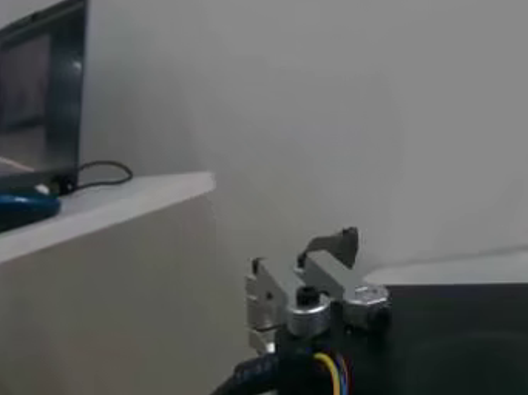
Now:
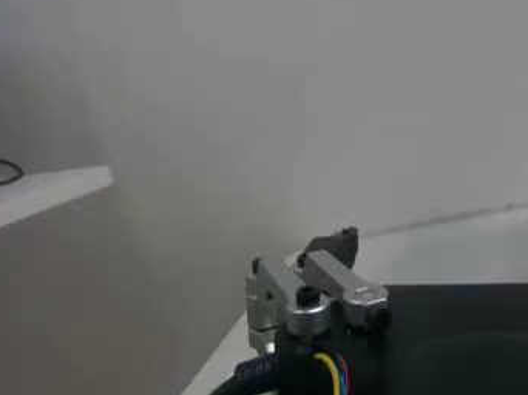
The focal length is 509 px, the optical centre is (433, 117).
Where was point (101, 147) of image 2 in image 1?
[202, 155]
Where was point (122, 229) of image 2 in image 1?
[215, 234]
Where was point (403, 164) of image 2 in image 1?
[489, 187]
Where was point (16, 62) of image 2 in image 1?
[136, 73]
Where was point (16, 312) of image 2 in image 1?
[117, 305]
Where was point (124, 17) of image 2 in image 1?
[232, 34]
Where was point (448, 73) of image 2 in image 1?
out of view
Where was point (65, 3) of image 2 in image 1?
[182, 21]
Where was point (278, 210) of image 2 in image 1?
[362, 226]
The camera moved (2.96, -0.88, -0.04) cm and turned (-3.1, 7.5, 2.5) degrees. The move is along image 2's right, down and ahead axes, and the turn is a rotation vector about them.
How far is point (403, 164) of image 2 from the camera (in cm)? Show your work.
In image 1: (489, 187)
Lens distortion: small
Corrected for the turn = (489, 187) rotated by (3.1, -7.5, -2.5) degrees = (424, 158)
Parallax in x = 424 - 403 = 21 px
Pixels from centre = 424 - 433 = -9 px
Depth = (focal length · move right - pixels from centre · move ahead) / parallax = (509 · 2.96 - (-9) · (-0.04)) / 21 = (1506.64 - 0.36) / 21 = 1506.28 / 21 = 71.7 cm
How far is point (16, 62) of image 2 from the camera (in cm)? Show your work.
In image 1: (136, 73)
Lens distortion: too large to triangulate
Depth ≈ 73.1 cm
